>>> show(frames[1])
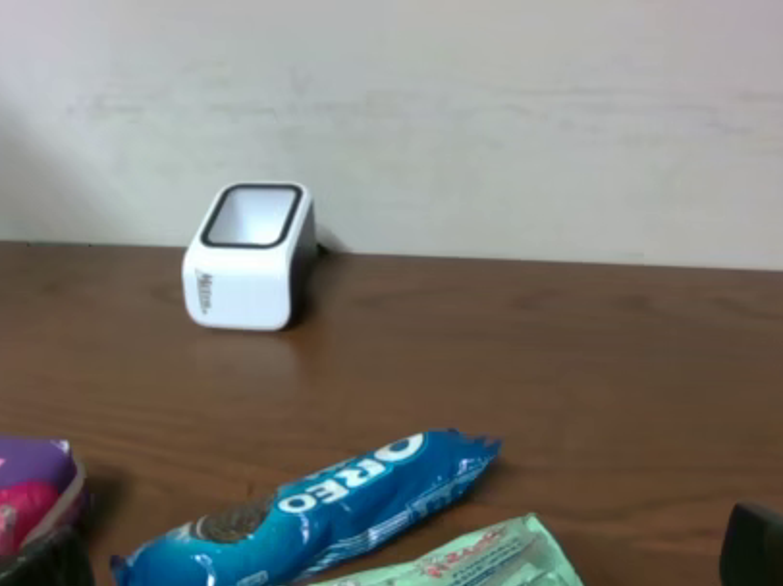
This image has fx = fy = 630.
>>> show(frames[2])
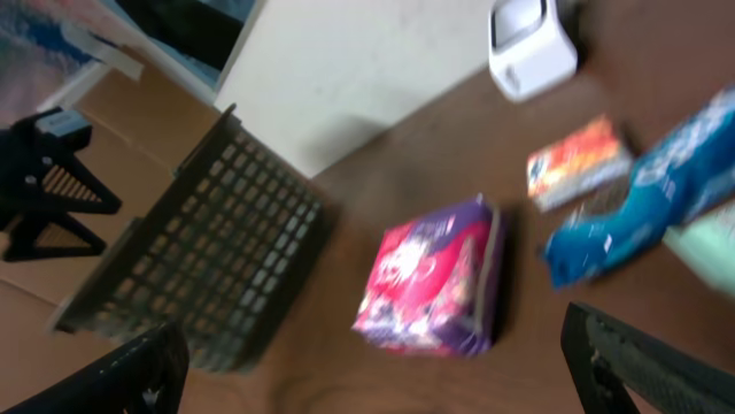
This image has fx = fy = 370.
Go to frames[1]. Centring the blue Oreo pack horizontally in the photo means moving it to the right.
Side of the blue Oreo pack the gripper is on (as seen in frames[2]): left
